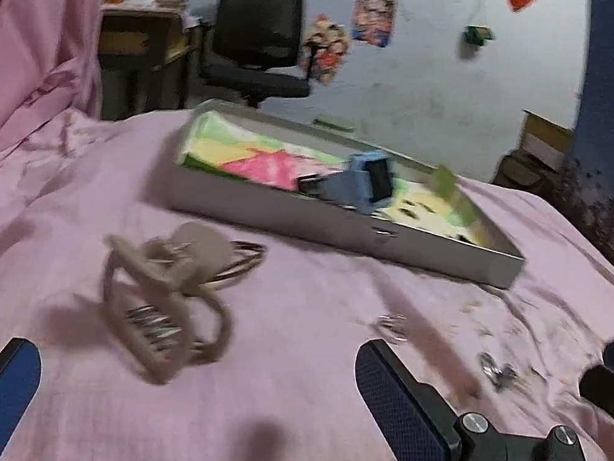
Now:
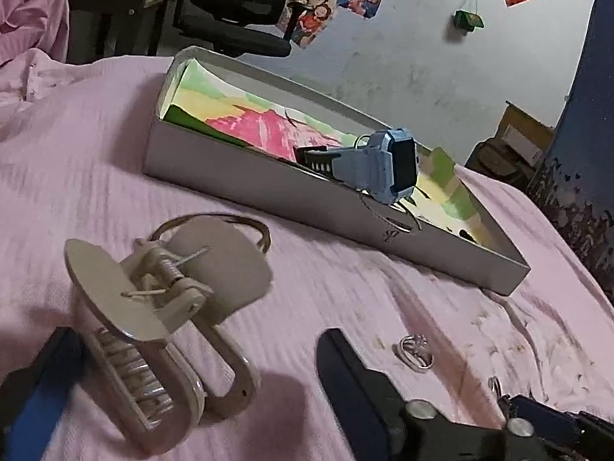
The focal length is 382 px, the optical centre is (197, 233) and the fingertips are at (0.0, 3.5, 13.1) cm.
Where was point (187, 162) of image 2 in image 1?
[203, 197]
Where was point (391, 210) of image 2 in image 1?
[373, 219]
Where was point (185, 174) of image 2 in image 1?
[203, 206]
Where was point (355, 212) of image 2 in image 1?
[345, 225]
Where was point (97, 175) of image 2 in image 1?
[132, 211]
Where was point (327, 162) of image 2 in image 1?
[316, 185]
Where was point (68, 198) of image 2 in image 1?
[111, 228]
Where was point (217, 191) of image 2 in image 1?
[229, 218]
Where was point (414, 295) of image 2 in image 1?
[399, 288]
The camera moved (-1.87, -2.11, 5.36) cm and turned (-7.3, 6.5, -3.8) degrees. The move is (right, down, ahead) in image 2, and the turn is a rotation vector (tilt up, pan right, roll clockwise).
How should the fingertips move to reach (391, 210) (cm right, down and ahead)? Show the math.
In image 1: (373, 219)
Lens distortion: noticeable, but triangulation still works here
With the camera's turn undone = (373, 219) rotated by (7.3, -6.5, 3.8) degrees = (327, 181)
Disparity in x = 327 − 391 = -64 px
Pixels from centre = 327 − 197 = 130 px
Depth = (focal length × move right − pixels from centre × move ahead) ÷ disparity = (382 × (-1.87) − 130 × 5.36) ÷ (-64) = (-714.34 − 696.8) ÷ (-64) = -1411.14 ÷ (-64) = 22.0 cm
Right of the camera ≈ 12.3 cm
Down from the camera ≈ -1.5 cm
From the fingertips = (right, down, depth) − fingertips = (12.3, -1.5, 22.0) − (0.0, 3.5, 13.1) = (12.3, -5.0, 8.9) cm
Between the fingers? no
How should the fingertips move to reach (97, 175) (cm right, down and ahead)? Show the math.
In image 1: (132, 211)
Lens distortion: too large to triangulate
Estimated depth ≈ 19.9 cm
Right of the camera ≈ -5.4 cm
Down from the camera ≈ -3.1 cm
From the fingertips = (right, down, depth) − fingertips = (-5.4, -3.1, 19.9) − (0.0, 3.5, 13.1) = (-5.4, -6.6, 6.8) cm
Between the fingers? no
